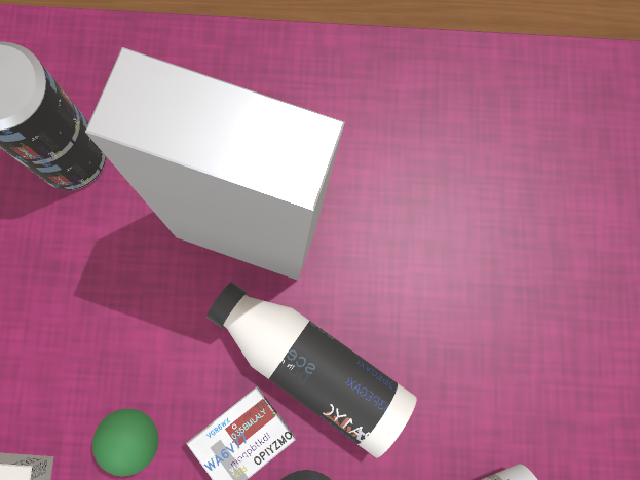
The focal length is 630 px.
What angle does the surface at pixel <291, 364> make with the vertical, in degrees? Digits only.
72
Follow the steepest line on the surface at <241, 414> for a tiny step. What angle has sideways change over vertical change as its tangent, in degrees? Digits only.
90
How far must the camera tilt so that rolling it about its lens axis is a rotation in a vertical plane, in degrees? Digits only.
79
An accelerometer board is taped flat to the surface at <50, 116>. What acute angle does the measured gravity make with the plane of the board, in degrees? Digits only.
0
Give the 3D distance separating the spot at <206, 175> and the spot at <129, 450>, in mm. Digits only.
231
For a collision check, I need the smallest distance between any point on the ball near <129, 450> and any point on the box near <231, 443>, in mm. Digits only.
19
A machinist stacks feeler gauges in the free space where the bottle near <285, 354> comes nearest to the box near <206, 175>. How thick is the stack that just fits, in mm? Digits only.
19
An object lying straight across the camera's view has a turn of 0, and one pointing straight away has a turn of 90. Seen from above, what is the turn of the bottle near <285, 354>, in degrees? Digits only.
35
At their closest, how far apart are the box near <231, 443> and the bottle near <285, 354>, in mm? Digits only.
9
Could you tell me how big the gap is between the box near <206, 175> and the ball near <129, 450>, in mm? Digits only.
121
